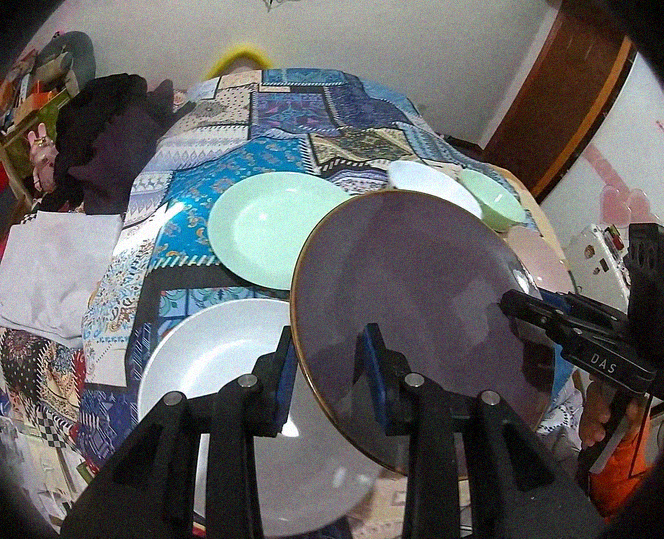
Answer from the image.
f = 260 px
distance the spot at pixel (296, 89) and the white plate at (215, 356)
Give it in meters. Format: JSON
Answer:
{"estimate_m": 0.681}
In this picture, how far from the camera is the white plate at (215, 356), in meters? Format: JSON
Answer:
{"estimate_m": 0.179}
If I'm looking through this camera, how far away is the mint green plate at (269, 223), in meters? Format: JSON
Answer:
{"estimate_m": 0.281}
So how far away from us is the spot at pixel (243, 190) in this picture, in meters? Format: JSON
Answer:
{"estimate_m": 0.291}
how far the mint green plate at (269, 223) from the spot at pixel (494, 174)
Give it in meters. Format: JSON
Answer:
{"estimate_m": 0.459}
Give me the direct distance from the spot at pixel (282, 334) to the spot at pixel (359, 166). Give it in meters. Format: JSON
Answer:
{"estimate_m": 0.314}
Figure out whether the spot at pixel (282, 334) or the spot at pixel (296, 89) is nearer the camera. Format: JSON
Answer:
{"estimate": "spot at pixel (282, 334)"}
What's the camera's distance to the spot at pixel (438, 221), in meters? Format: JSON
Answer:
{"estimate_m": 0.169}
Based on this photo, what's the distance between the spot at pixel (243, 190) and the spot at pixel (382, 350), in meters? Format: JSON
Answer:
{"estimate_m": 0.265}
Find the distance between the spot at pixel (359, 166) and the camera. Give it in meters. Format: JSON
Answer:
{"estimate_m": 0.359}
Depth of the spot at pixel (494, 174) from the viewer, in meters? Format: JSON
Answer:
{"estimate_m": 0.429}
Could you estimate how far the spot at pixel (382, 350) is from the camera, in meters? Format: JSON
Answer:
{"estimate_m": 0.098}
